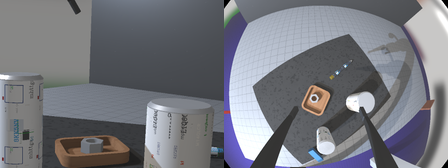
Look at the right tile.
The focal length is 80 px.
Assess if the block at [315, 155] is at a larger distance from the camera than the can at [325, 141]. Yes.
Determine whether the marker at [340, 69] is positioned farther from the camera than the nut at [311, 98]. Yes.
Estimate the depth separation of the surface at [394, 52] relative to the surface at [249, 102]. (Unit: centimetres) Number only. 26.9
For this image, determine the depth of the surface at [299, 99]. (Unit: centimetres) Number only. 31.5
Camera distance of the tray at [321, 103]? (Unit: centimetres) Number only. 32.8
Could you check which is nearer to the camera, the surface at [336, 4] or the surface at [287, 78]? surface at [287, 78]
